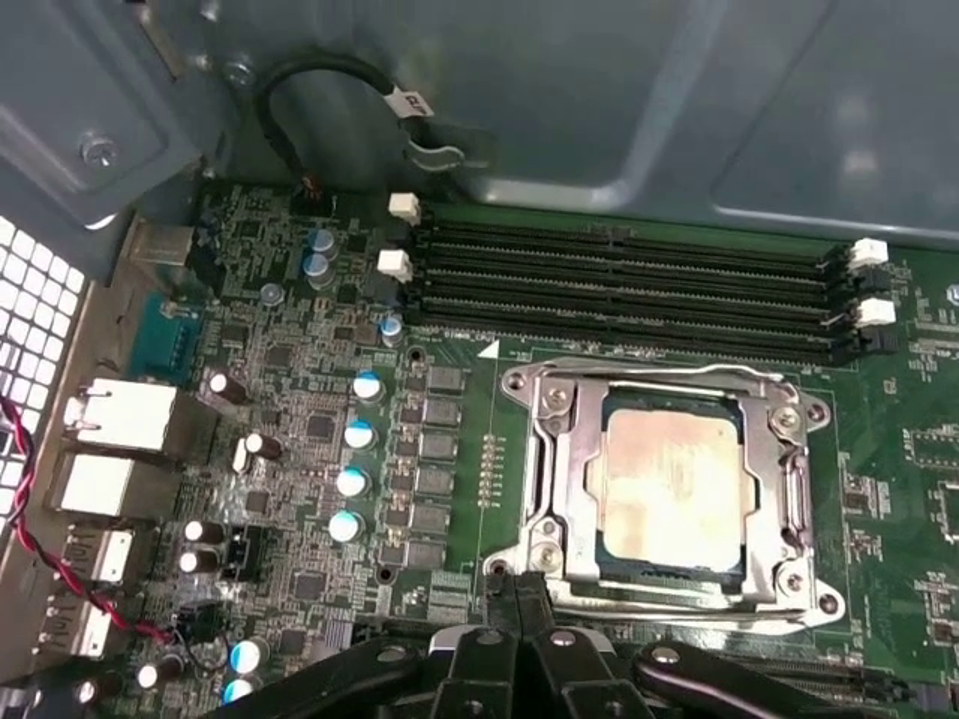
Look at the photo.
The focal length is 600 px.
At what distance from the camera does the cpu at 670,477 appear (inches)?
The cpu at 670,477 sits about 6.7 in away.
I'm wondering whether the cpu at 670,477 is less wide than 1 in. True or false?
False
